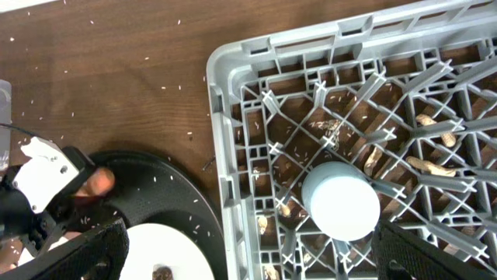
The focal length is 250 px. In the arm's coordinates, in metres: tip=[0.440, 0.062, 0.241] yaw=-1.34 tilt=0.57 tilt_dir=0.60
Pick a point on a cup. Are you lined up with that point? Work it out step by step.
Cup: at (341, 199)
Where the gripper would land: (288, 184)
Error right in the picture: about 0.051 m
Error up in the picture: about -0.004 m
Picture right, in the arm's axes = (cos(yaw), sin(yaw)) = (cos(-1.34), sin(-1.34)) = (0.229, -0.973)
Picture up, in the arm's axes = (-sin(yaw), cos(yaw)) = (0.973, 0.229)
Move = error right * picture right + error up * picture up = 0.051 * (0.229, -0.973) + (-0.004) * (0.973, 0.229) = (0.008, -0.051) m
Target = tip + move = (0.440, 0.062) + (0.008, -0.051) = (0.448, 0.011) m
Distance to move = sqrt(0.008^2 + (-0.051)^2) = 0.052 m
Lined up (within 0.02 m)? 0.052 >= 0.02, so no
